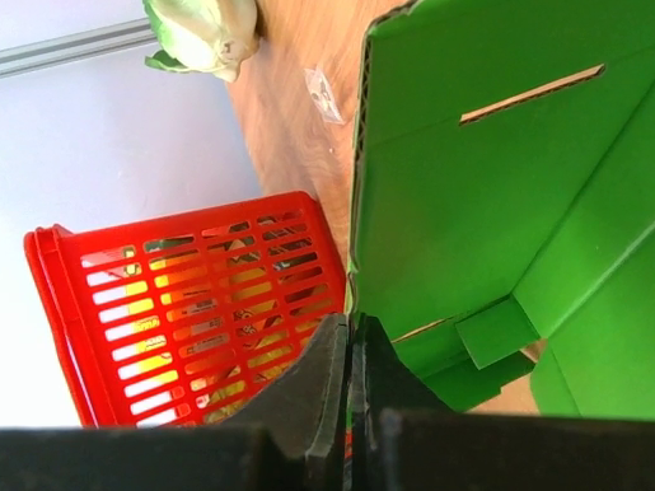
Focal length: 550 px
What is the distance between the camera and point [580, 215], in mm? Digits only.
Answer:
163
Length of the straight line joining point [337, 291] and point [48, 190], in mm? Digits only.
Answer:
618
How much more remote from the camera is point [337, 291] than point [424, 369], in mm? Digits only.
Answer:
314
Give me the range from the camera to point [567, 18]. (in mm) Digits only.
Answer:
99
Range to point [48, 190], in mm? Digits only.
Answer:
907
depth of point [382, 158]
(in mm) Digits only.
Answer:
108
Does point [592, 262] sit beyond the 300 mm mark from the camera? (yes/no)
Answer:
No.
